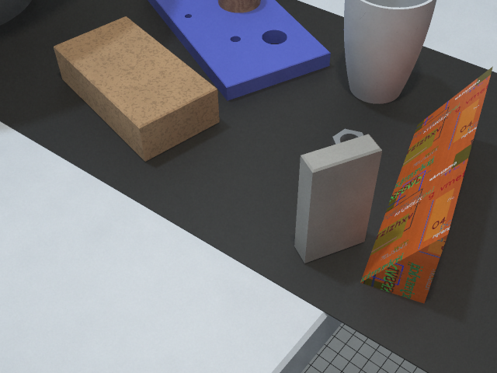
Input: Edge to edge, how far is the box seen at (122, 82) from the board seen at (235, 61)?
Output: Approximately 1.5cm.
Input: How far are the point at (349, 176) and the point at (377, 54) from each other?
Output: Approximately 10.3cm.
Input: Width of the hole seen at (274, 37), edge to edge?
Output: Approximately 1.5cm.
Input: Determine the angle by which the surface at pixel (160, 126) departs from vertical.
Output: Approximately 0°.
